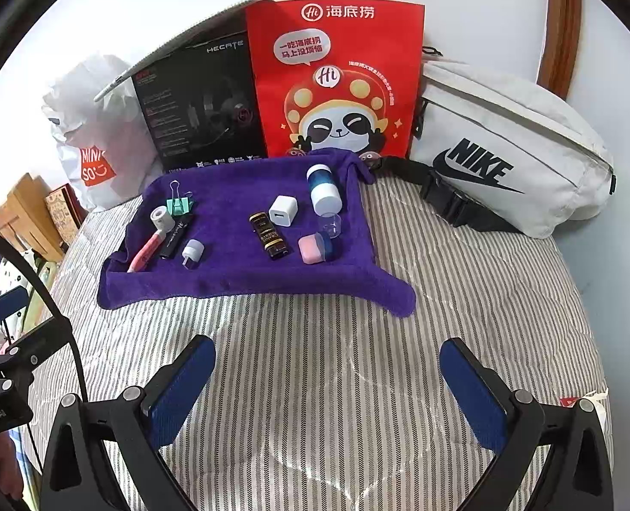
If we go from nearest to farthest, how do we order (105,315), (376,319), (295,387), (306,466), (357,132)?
(306,466) → (295,387) → (376,319) → (105,315) → (357,132)

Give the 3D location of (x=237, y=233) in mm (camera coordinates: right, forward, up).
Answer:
(-101, 330, 28)

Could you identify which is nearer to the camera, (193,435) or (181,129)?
(193,435)

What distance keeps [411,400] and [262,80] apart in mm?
420

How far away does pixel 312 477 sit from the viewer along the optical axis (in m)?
0.16

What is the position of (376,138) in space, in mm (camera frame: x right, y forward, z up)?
(92, 368, 180)

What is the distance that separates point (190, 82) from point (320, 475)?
1.657ft

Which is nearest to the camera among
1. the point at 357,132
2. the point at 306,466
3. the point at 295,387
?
the point at 306,466

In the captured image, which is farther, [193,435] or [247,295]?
[247,295]

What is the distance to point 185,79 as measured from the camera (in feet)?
0.98

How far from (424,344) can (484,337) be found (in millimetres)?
71

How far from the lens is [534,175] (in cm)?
24.0

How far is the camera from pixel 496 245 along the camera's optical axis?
0.30 m

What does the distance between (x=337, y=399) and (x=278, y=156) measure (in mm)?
354

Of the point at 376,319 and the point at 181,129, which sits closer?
the point at 376,319

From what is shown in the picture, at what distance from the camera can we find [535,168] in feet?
0.77

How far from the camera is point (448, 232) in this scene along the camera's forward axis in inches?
12.48

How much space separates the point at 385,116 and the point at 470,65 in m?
0.15

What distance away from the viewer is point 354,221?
29.9cm

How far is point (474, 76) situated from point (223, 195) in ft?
1.33

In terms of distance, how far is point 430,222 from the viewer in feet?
1.08

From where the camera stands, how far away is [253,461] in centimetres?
17.1

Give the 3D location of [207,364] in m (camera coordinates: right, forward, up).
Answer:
(-0.047, 0.099, -0.046)
